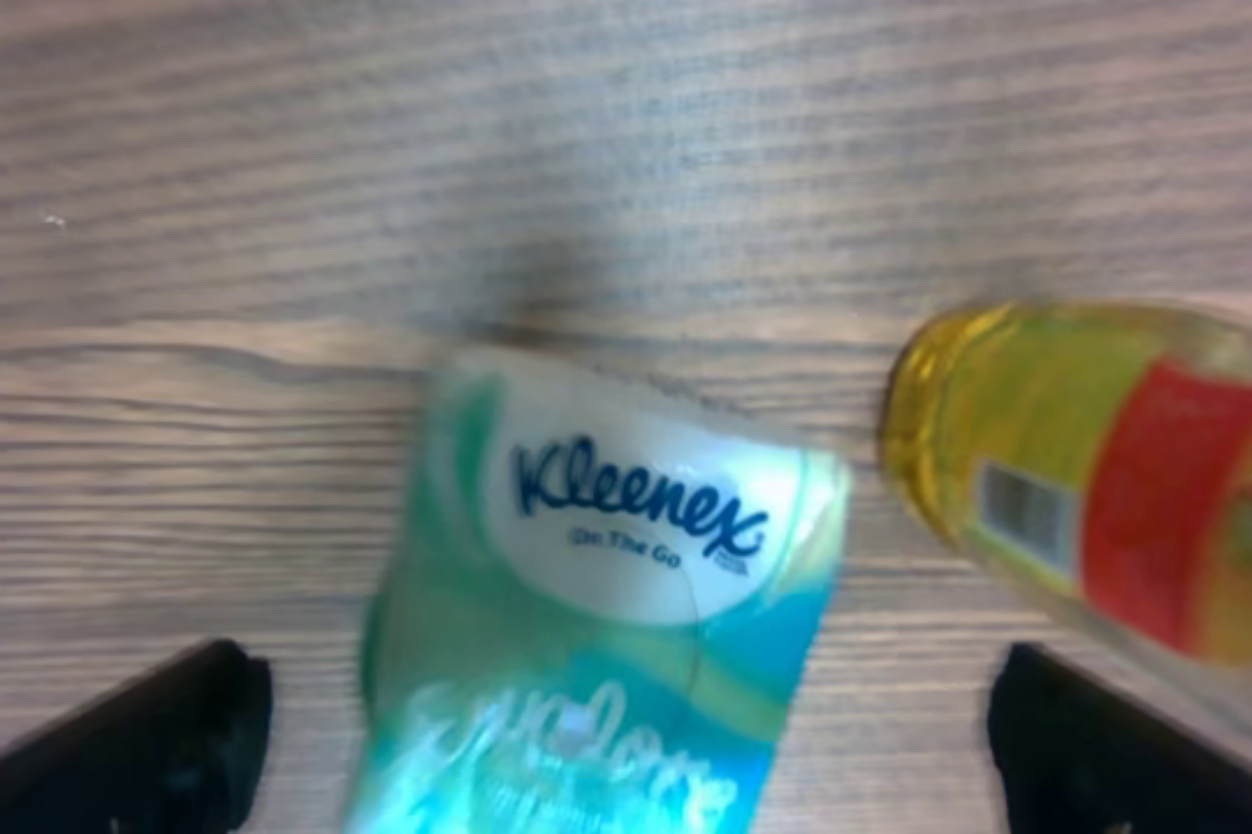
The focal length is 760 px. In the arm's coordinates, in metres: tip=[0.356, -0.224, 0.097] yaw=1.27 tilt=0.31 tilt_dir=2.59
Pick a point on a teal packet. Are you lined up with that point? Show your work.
Teal packet: pixel (608, 589)
Going straight down, the gripper lands at: (594, 684)
Offset right in the picture: about 0.000 m
Offset up in the picture: about 0.016 m
Picture right, in the arm's axes = (cos(yaw), sin(yaw)) = (cos(1.27), sin(1.27)) = (0.296, 0.955)
Picture up, in the arm's axes = (-sin(yaw), cos(yaw)) = (-0.955, 0.296)
Move = offset right * picture right + offset up * picture up = 0.000 * (0.296, 0.955) + 0.016 * (-0.955, 0.296) = (-0.015, 0.005) m
New position = tip + move = (0.356, -0.224) + (-0.015, 0.005) = (0.341, -0.219) m
Length of the move = sqrt((-0.015)^2 + 0.005^2) = 0.016 m
Lined up (within 0.02 m)? 0.016 < 0.02, so yes
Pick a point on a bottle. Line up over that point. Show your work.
Bottle: pixel (1114, 450)
Going straight down, the gripper lands at: (594, 684)
Offset right in the picture: about 0.088 m
Offset up in the picture: about 0.025 m
Picture right, in the arm's axes = (cos(yaw), sin(yaw)) = (cos(1.27), sin(1.27)) = (0.296, 0.955)
Picture up, in the arm's axes = (-sin(yaw), cos(yaw)) = (-0.955, 0.296)
Move = offset right * picture right + offset up * picture up = 0.088 * (0.296, 0.955) + 0.025 * (-0.955, 0.296) = (0.002, 0.091) m
New position = tip + move = (0.356, -0.224) + (0.002, 0.091) = (0.358, -0.133) m
Length of the move = sqrt(0.002^2 + 0.091^2) = 0.091 m
Lined up before the move (within 0.02 m)? 0.091 >= 0.02, so no
